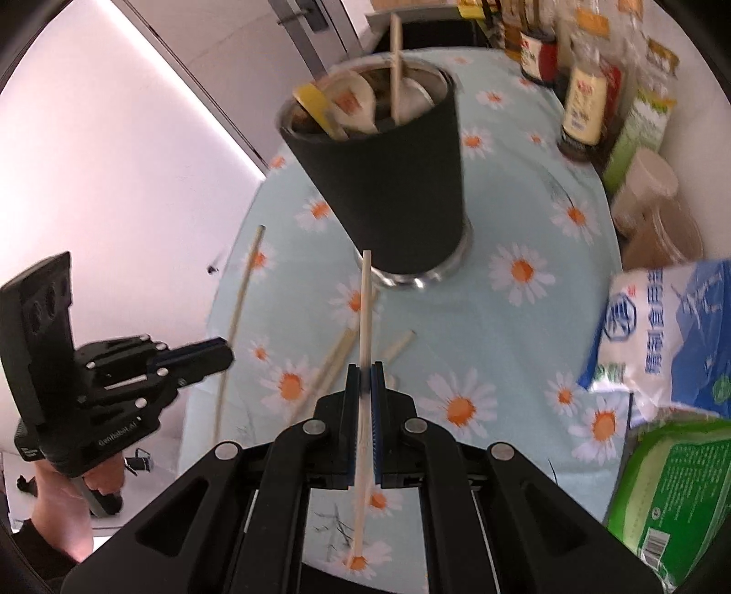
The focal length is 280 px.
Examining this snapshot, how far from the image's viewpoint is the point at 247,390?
268mm

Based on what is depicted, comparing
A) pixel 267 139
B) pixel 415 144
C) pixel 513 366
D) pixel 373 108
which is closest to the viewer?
pixel 415 144

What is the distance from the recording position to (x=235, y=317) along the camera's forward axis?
1.003ft

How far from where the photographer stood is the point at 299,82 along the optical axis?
0.99 m

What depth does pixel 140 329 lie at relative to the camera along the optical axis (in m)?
1.09

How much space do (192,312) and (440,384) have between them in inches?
62.24

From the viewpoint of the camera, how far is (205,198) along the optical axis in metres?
1.35

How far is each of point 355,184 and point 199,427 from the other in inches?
12.40

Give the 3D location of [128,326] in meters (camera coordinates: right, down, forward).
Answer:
(-1.151, 0.113, 1.023)

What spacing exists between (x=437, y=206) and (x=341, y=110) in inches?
3.94

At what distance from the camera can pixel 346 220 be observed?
19.0 cm

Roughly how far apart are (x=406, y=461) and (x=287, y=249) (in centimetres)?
28.7

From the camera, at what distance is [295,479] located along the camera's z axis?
0.06 m

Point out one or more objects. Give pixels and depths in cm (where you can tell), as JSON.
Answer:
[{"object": "cup", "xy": [388, 182], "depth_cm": 13.9}, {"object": "green packet", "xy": [676, 494]}]

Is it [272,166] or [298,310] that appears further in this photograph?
[272,166]

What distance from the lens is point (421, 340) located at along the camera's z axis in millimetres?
231

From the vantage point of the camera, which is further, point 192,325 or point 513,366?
point 192,325

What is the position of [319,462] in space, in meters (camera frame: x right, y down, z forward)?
(-0.012, 0.044, 0.069)
